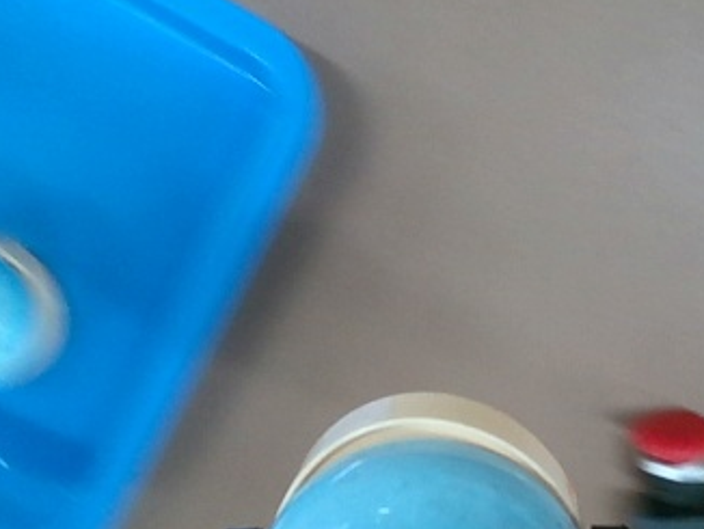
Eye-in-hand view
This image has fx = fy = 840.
I need the actual distance from point (61,9) to point (251,258), not the on-screen one. [m] Digits only.
0.133
Estimate the distance from the camera to point (251,258). [m] Digits only.
0.351
Estimate how far from the lens point (551,275) is. [m] Digits only.
0.360
Distance of point (122,303) from the lens? [m] Digits only.
0.393
If I'm looking through this camera, how far away is point (61,9)? [m] Digits only.
0.370
Are the camera and point (126,335) separated by more than 0.5 m? (yes/no)
No
